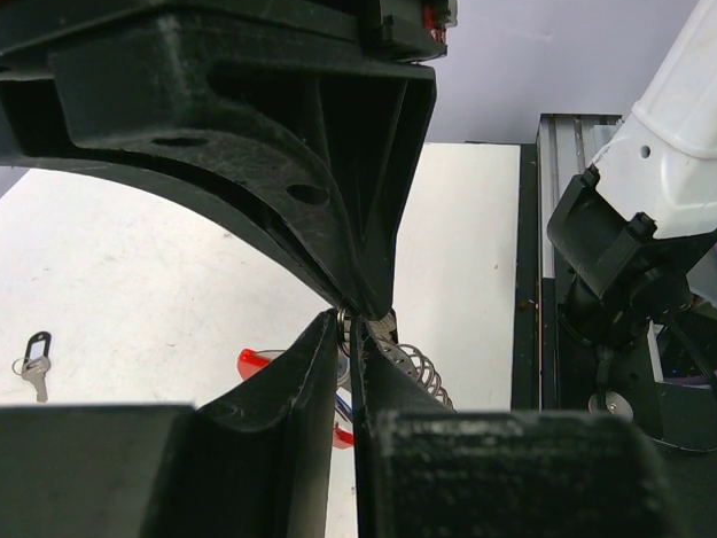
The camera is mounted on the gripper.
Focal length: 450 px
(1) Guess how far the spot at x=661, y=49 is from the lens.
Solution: Its depth is about 47.9 centimetres.
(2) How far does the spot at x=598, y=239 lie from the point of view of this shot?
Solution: Roughly 28.0 centimetres from the viewpoint.
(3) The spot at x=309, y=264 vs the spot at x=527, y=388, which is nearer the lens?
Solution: The spot at x=309, y=264, I think.
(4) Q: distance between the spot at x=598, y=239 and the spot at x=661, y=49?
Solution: They're about 34.2 centimetres apart.
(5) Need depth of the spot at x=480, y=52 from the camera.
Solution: Depth: 52.6 centimetres.
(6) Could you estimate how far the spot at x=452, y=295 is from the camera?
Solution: 42.6 centimetres from the camera.
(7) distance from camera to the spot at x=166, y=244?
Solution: I'd estimate 52.5 centimetres.
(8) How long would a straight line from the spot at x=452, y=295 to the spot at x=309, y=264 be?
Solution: Roughly 31.7 centimetres.
